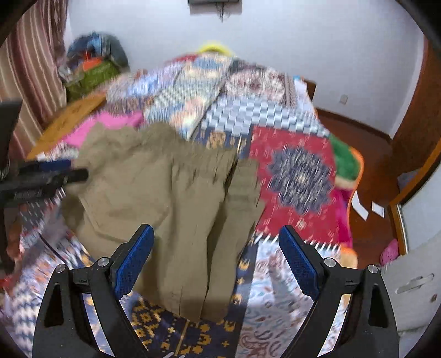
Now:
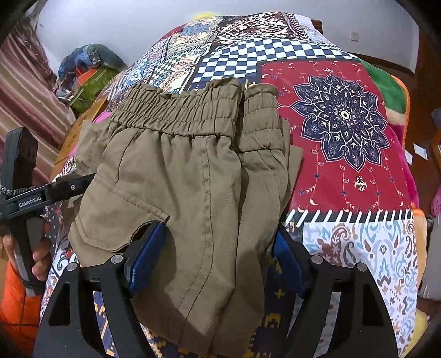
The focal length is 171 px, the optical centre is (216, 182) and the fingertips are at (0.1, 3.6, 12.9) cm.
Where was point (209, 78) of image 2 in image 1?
[213, 127]
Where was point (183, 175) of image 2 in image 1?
[183, 198]
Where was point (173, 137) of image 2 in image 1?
[181, 171]
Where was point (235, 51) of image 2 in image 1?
[237, 107]
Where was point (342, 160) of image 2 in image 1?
[291, 207]
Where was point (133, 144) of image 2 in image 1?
[147, 166]
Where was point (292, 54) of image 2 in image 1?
[279, 124]
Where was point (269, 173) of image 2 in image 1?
[244, 212]
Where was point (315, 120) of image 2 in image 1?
[279, 178]
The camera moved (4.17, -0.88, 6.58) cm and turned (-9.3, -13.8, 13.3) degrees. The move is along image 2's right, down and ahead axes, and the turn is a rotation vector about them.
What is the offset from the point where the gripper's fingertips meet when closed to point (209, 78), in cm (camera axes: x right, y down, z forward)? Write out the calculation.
In image 1: (213, 127)
Lens distortion: noticeable, but triangulation still works here
Without the rotation = (213, 127) rotated by (9.3, 13.8, -13.3) degrees = (238, 91)
Shift in x = 238 − 209 = 29 px
Pixels from centre = 238 − 216 = 22 px
Depth = (focal length × move right − pixels from centre × move ahead) ÷ shift = (171 × 4.17 − 22 × 6.58) ÷ 29 = (713.07 − 144.76) ÷ 29 = 568.31 ÷ 29 = 19.6 cm
Right of the camera ≈ -0.9 cm
Down from the camera ≈ -13.9 cm
Offset = (right, down, depth) − fingertips = (-0.9, -13.9, 19.6) − (0.1, 3.6, 12.9) = (-1.0, -17.5, 6.7) cm
Would closing now pinch that exact spot? no
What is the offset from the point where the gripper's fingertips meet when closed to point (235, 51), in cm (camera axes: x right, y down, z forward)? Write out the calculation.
In image 1: (237, 107)
Lens distortion: too large to triangulate
Depth by eye ≈ 20.9 cm
Right of the camera ≈ 3.0 cm
Down from the camera ≈ -20.5 cm
Offset = (right, down, depth) − fingertips = (3.0, -20.5, 20.9) − (0.1, 3.6, 12.9) = (2.9, -24.1, 8.0) cm
Would closing now pinch that exact spot? no
